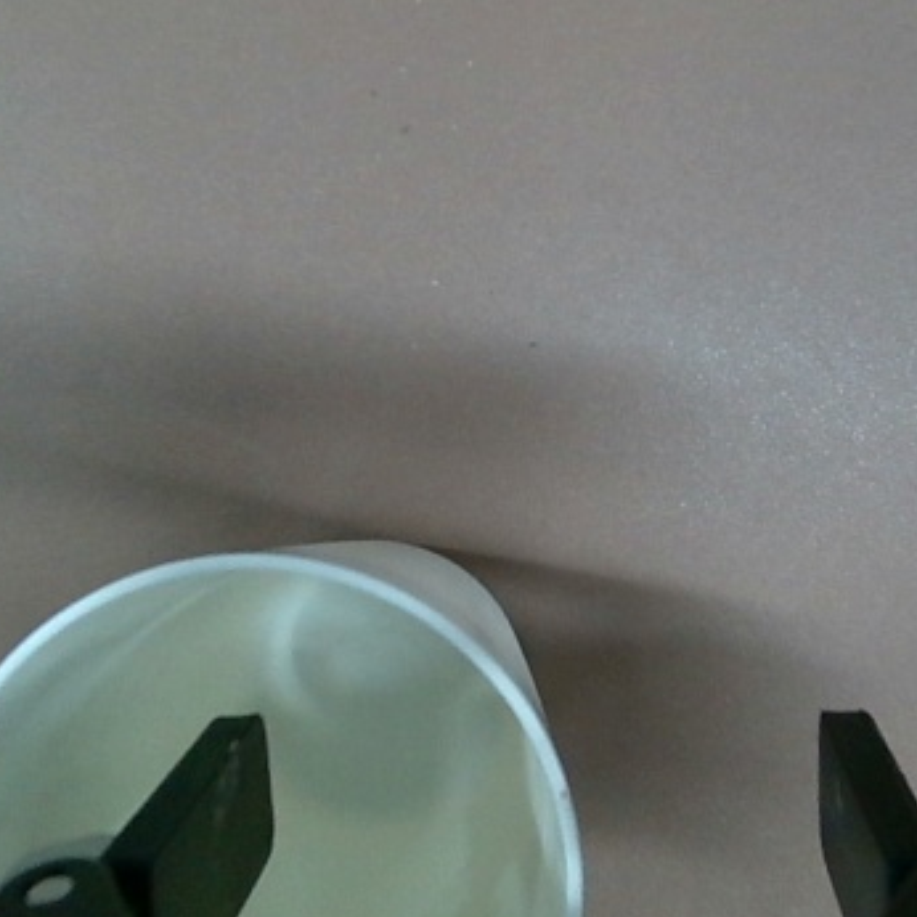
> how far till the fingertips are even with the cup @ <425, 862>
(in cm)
Roughly 2.3 cm.
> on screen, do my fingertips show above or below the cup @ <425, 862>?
Above.
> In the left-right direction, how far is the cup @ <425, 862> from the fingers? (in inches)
0.9 in left.
